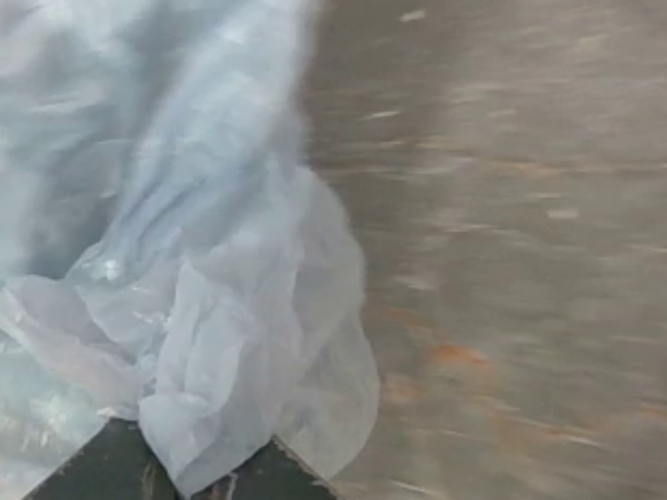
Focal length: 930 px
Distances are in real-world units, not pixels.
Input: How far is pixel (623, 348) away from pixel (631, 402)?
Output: Around 13 mm.
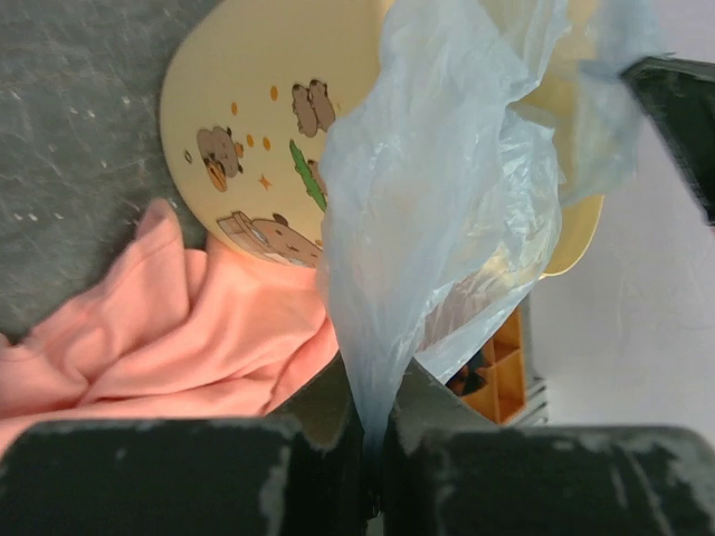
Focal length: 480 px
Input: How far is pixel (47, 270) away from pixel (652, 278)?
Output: Around 769 mm.
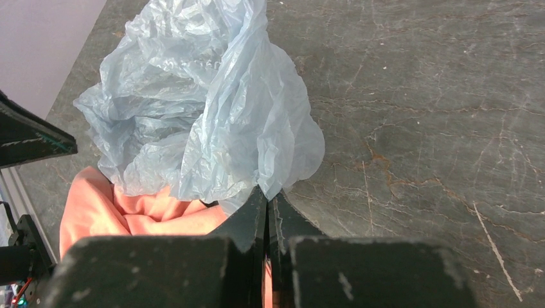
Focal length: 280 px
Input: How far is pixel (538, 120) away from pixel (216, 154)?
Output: Around 233 mm.
